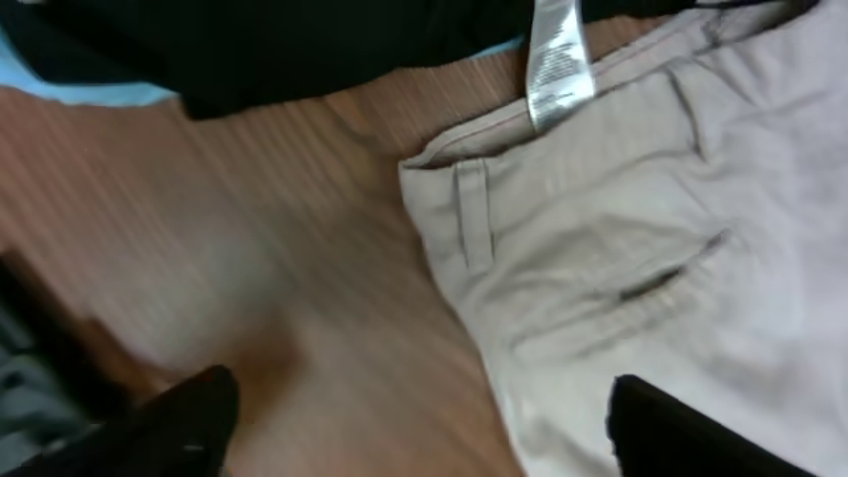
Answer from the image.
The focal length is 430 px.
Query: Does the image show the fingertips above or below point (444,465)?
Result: above
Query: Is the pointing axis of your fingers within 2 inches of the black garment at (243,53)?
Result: no
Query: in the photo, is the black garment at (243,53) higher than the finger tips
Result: yes
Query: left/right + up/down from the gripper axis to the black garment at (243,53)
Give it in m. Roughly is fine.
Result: left 0.08 metres, up 0.06 metres
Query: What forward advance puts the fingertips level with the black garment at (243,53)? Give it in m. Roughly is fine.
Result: ~0.13 metres
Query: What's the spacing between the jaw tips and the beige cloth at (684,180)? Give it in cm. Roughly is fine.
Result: ~21 centimetres
